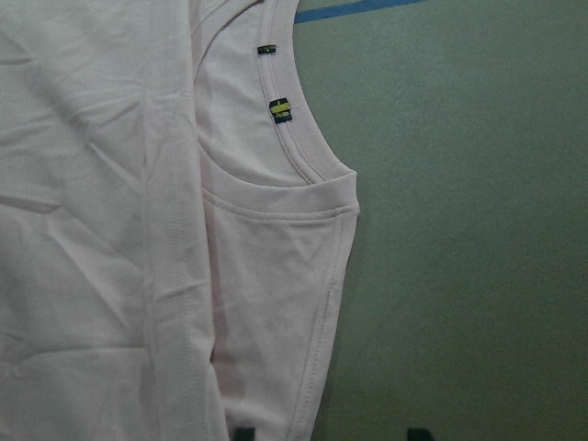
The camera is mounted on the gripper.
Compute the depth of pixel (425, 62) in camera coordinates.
270 millimeters
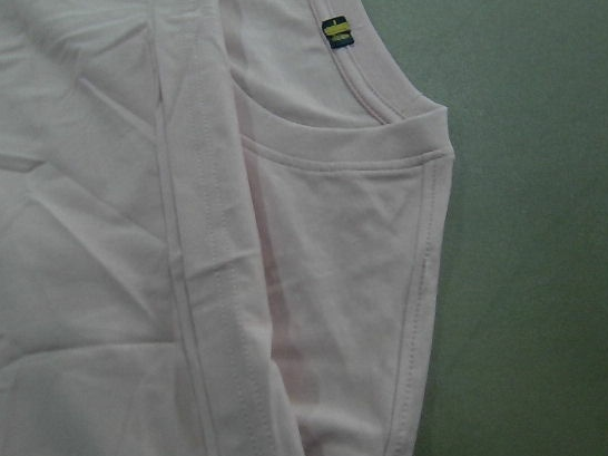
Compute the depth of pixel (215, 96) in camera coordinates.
232 millimeters
